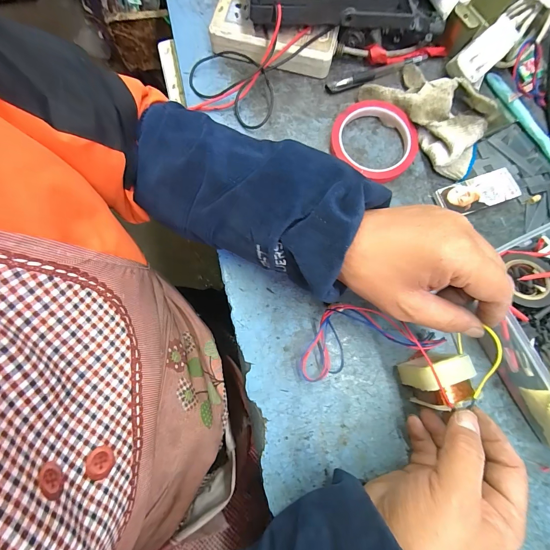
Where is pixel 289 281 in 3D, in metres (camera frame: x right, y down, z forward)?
(0.015, 0.007, 0.326)

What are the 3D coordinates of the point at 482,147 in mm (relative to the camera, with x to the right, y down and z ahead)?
(251, -154, 376)

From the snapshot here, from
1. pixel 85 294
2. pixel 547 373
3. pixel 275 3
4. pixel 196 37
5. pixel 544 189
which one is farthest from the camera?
pixel 196 37

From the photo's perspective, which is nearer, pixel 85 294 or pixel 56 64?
pixel 85 294

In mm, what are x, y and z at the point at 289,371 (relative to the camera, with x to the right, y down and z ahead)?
(14, 95, 307)

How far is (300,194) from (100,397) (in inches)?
7.42

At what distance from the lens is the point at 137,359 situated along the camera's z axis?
8.53 inches

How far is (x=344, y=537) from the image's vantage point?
0.21 meters

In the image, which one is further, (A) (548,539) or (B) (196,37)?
(B) (196,37)

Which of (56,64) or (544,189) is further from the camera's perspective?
(544,189)

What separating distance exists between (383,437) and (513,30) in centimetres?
47.0

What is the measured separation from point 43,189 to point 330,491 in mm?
278

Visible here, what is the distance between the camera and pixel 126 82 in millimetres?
276

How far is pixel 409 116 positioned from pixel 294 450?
378 millimetres

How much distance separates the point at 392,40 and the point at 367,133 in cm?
13.7

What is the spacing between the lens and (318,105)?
15.12 inches

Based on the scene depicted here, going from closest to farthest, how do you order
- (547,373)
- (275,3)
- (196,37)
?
(547,373)
(275,3)
(196,37)

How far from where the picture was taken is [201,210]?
0.864 feet

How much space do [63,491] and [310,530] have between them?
0.542 feet

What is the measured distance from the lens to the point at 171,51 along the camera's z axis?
1.393 feet

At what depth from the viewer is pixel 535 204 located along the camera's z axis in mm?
357

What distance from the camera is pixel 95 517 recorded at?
6.60 inches

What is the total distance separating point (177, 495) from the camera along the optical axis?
1.005ft
